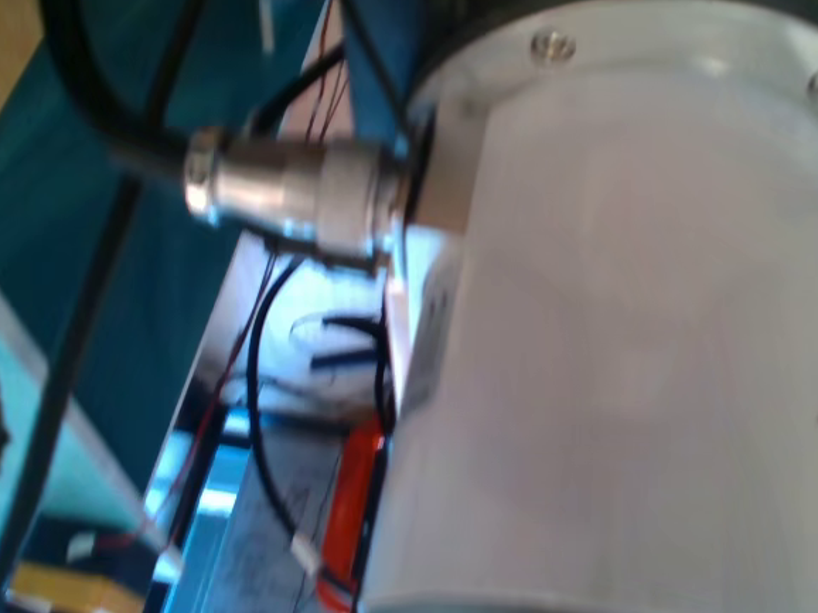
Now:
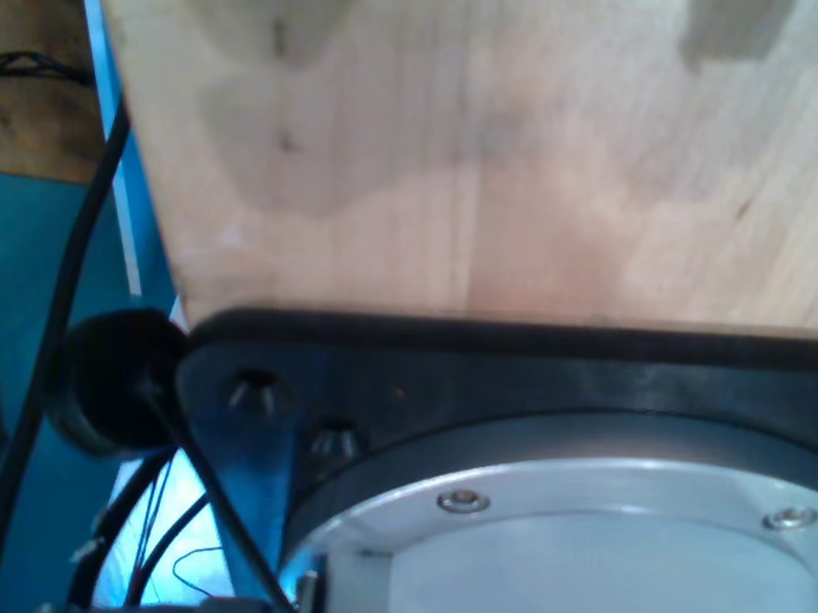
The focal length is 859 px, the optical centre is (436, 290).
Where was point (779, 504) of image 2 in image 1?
out of view
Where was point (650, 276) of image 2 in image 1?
out of view
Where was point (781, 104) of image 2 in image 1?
out of view
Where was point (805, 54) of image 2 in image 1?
out of view
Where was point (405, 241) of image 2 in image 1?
out of view
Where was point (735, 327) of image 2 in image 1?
out of view
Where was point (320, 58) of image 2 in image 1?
out of view
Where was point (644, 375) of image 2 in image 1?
out of view
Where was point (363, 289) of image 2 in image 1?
out of view
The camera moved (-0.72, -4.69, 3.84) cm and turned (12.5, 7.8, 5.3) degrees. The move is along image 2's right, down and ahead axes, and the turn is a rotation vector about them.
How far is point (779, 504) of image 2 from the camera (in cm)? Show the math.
Same point in image 1: out of view, so can't triangulate
Depth by eye: about 14.3 cm
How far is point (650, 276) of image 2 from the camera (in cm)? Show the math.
Same point in image 1: out of view, so can't triangulate
Depth by eye: about 12.7 cm
